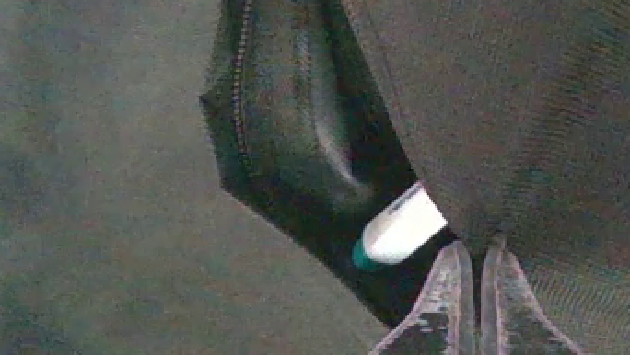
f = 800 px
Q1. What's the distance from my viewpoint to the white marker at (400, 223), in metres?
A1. Roughly 0.212 m

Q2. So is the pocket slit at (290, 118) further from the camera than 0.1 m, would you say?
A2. Yes

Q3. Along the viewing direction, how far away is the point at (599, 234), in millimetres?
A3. Roughly 189 mm

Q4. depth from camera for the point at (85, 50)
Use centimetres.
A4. Roughly 26.1 cm

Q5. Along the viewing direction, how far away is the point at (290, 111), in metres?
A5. Roughly 0.217 m

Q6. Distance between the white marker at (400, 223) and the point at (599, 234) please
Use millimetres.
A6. Roughly 53 mm

